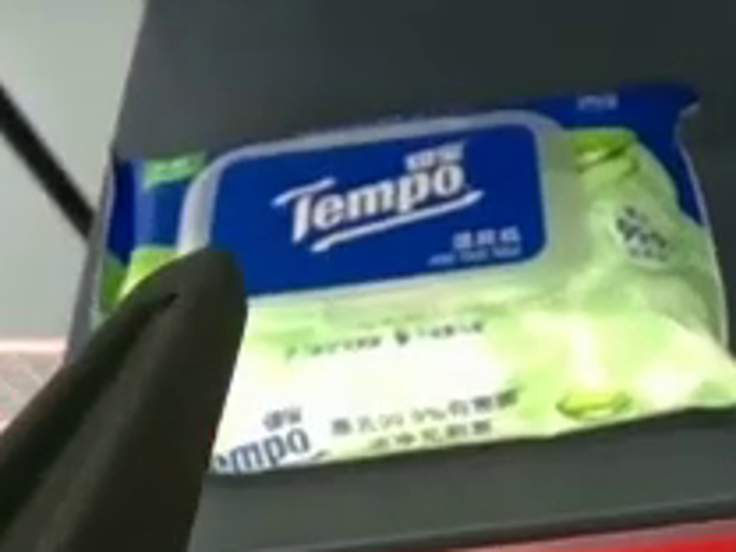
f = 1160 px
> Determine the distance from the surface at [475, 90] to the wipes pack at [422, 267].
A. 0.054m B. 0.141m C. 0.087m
B
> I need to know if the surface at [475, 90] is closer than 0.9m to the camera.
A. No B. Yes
B
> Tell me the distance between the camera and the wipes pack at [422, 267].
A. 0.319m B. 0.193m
A
